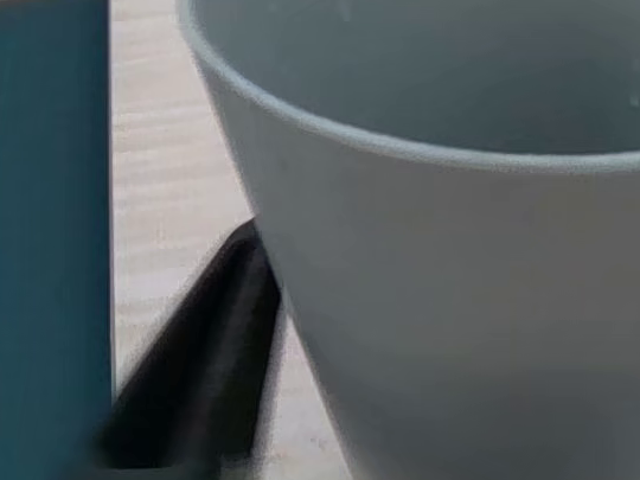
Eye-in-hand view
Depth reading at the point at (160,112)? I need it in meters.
0.300 meters
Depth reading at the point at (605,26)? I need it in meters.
0.120 meters
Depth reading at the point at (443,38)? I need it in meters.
0.126 meters
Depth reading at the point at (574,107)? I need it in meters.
0.130 meters
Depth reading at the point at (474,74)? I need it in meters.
0.130 meters
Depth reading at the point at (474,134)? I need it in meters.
0.136 meters
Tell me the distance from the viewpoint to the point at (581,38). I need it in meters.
0.123 meters
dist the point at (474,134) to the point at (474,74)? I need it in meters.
0.011 meters
